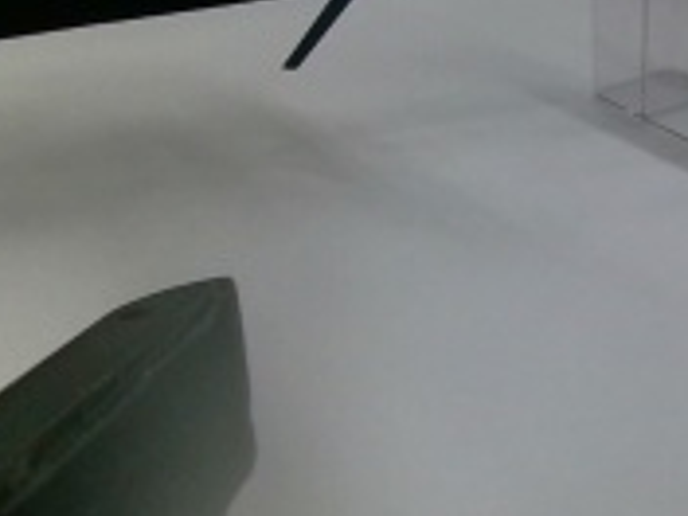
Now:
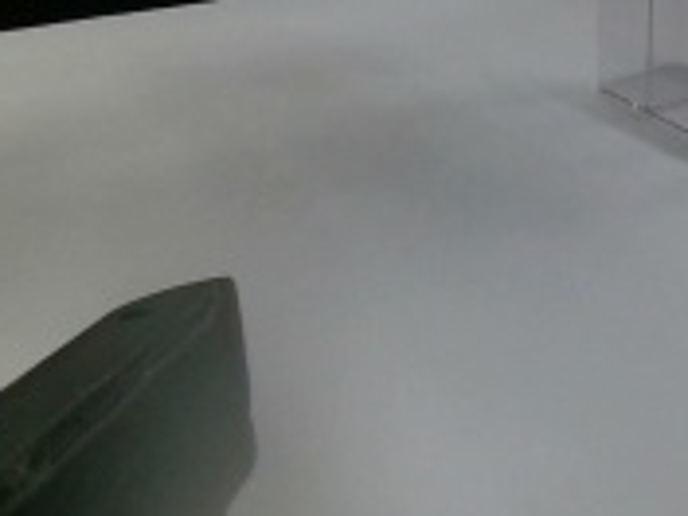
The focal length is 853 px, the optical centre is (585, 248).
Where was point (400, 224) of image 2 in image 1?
[397, 232]
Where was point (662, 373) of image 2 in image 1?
[661, 380]
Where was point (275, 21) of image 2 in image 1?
[269, 28]
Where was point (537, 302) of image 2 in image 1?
[535, 310]
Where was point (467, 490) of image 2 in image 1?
[467, 499]
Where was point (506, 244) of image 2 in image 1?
[503, 251]
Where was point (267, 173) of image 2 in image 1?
[264, 181]
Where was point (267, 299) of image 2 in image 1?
[265, 308]
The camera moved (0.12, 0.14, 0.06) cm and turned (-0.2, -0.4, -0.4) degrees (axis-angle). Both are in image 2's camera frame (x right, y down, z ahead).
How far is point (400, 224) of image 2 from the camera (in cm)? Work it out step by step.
In image 1: (397, 232)
Lens distortion: small
Corrected for the turn = (397, 232) rotated by (0.2, 0.4, 0.4) degrees = (403, 228)
Shift in y = 228 - 224 = 4 px, too small to triangulate
Depth: about 31.7 cm
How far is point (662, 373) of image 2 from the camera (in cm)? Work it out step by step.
In image 1: (661, 380)
Lens distortion: small
Corrected for the turn = (661, 380) rotated by (0.2, 0.4, 0.4) degrees = (666, 378)
Shift in y = 378 - 373 = 5 px, too small to triangulate
Depth: about 24.3 cm
